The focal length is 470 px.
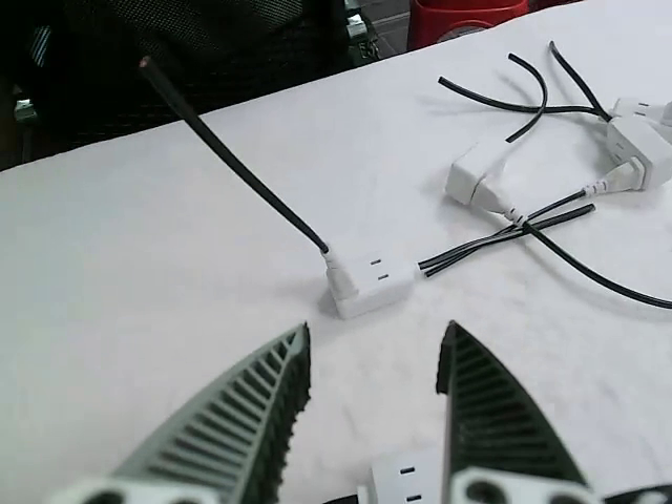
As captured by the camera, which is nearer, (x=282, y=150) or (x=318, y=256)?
(x=318, y=256)

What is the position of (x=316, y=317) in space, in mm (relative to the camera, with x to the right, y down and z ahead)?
(-13, 41, 299)

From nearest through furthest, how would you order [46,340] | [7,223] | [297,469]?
1. [297,469]
2. [46,340]
3. [7,223]

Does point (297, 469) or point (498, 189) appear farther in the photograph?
point (498, 189)

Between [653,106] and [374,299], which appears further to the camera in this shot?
[653,106]

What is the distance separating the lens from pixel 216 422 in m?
0.09

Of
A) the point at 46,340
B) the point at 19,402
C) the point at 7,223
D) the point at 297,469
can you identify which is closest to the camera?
the point at 297,469

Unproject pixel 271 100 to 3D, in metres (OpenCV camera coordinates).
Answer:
(-0.060, -0.140, 0.437)

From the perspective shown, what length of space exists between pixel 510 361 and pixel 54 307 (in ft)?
0.98

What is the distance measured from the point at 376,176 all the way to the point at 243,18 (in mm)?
400

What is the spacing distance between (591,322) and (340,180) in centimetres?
19.7

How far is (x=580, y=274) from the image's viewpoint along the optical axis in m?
0.30

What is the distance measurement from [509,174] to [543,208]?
0.123 ft

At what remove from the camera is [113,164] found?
40.9cm

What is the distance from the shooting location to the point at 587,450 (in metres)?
0.24

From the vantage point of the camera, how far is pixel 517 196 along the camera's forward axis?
33.8 cm

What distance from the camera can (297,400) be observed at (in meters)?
0.11

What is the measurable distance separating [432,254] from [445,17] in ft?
3.62

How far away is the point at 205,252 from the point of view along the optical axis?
34.0 centimetres

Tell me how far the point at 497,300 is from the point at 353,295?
0.09 metres

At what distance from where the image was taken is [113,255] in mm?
348

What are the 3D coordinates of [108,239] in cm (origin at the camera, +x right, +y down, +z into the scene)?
(-17.1, -1.0, 35.8)

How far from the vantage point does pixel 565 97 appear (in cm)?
39.3
